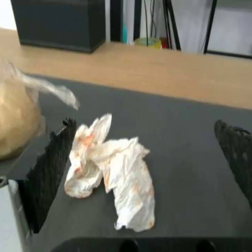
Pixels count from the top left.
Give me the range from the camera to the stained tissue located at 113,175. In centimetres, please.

13.9

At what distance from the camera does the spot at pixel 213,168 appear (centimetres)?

18.2

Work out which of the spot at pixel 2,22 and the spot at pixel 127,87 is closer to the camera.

spot at pixel 127,87

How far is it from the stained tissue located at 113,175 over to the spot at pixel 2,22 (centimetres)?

67.3

